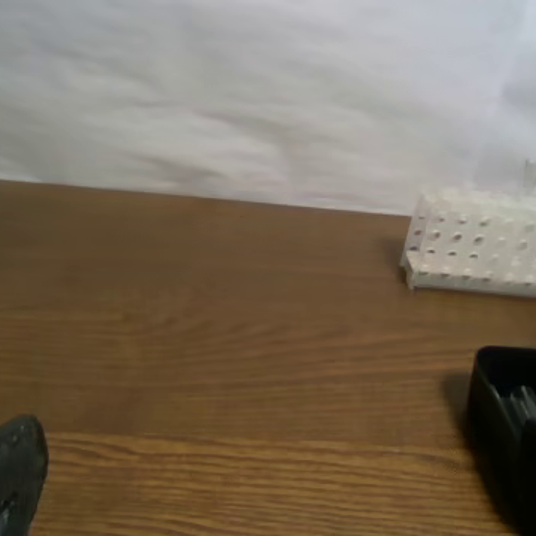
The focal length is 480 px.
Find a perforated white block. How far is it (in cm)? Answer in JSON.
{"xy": [493, 243], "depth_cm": 46.7}
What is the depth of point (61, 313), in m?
0.394
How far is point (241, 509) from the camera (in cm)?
26.5
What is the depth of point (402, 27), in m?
0.532
